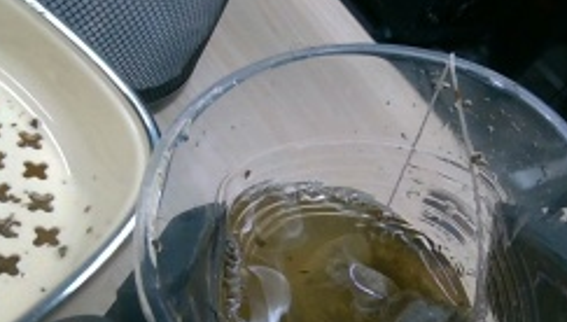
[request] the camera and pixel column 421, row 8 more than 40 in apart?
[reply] yes
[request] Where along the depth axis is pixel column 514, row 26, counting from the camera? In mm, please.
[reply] 1889 mm
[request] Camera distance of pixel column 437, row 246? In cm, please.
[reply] 13.0 cm
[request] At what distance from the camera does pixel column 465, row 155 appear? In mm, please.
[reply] 111 mm
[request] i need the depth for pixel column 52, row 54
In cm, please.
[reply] 16.3 cm
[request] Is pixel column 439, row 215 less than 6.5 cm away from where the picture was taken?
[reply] no
